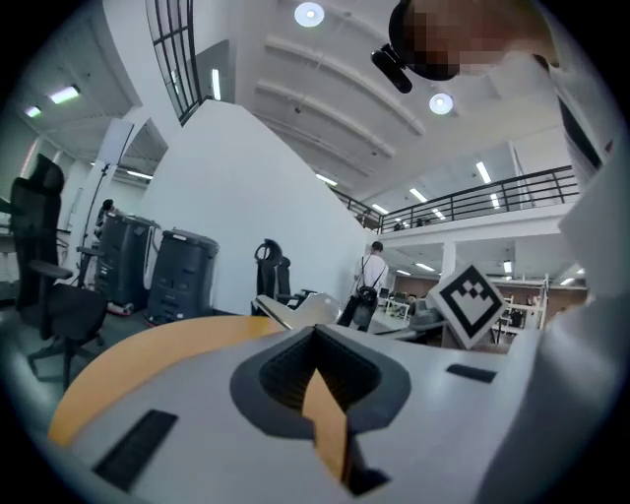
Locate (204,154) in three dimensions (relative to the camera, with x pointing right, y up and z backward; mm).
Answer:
(-1719, 1516, -1743)

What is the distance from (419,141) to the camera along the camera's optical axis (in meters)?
4.008

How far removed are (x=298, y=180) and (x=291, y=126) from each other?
162.71 inches

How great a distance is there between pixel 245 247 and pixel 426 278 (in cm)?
888.3

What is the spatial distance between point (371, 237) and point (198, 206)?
531.7cm

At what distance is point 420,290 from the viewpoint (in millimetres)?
7026

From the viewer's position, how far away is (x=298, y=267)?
2499mm

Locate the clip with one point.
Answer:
(290,313)

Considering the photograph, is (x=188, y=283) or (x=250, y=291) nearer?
(x=188, y=283)

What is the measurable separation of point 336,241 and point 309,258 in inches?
26.57

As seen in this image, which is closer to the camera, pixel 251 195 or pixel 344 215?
pixel 251 195

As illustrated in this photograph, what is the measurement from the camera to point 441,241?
3.469 m

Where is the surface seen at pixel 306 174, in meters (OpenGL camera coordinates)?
(-0.159, 1.423, -2.567)

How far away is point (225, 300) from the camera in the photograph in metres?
1.958

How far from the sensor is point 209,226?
72.84 inches

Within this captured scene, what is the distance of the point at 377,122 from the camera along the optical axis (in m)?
3.931

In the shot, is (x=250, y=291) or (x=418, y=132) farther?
(x=418, y=132)

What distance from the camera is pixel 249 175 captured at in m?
2.090
